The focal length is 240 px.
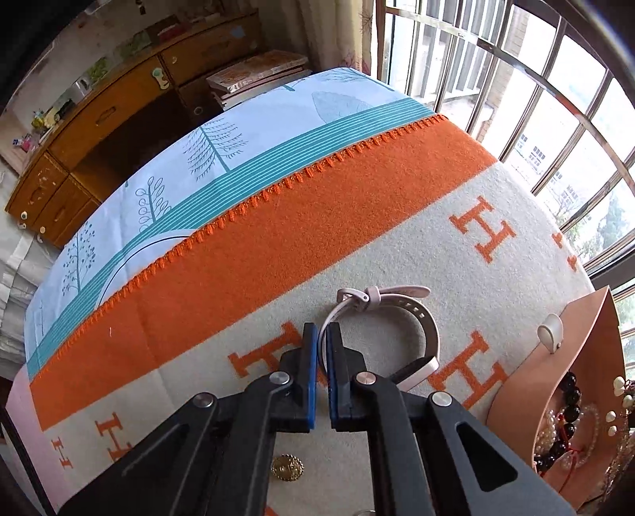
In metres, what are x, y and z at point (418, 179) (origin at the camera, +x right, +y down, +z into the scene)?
(0.079, -0.070, 0.168)

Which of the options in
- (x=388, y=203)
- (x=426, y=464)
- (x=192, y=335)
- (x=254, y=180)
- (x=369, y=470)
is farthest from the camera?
(x=254, y=180)

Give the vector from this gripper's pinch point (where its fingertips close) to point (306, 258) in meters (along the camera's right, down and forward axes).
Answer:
(-0.006, -0.041, 0.023)

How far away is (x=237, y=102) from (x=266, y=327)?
23.74 inches

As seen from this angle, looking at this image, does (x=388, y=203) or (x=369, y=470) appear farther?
(x=388, y=203)

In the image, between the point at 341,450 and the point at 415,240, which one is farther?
the point at 415,240

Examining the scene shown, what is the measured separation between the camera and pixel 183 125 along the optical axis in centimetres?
69.3

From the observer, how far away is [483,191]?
0.160 meters

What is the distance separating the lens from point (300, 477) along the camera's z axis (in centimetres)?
10.5

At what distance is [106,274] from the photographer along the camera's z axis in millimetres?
168

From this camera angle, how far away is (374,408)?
6.4cm

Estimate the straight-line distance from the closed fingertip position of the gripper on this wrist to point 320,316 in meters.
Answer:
0.012

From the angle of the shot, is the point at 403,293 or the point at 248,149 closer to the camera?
the point at 403,293

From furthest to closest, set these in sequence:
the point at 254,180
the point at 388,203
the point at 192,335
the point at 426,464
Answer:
the point at 254,180 > the point at 388,203 > the point at 192,335 > the point at 426,464

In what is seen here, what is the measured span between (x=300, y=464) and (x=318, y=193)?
7.03 inches

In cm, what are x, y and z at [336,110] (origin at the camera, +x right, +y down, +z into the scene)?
(2.1, -16.1, 20.9)

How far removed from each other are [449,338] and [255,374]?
117mm

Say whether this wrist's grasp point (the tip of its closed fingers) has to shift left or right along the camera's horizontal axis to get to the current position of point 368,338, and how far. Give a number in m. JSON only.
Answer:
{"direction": "right", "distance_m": 0.030}

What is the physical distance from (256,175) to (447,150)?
169mm

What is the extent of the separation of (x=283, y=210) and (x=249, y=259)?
0.137ft

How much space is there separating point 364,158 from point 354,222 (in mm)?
62

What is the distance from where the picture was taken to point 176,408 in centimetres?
12.4

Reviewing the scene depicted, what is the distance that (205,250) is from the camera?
0.532 feet

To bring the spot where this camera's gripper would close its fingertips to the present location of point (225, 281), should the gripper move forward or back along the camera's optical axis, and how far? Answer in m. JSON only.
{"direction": "forward", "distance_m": 0.022}

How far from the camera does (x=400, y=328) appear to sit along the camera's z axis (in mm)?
133

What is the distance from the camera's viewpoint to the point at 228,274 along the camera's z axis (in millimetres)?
154

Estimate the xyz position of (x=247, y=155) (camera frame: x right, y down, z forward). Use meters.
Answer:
(-0.061, -0.101, 0.194)
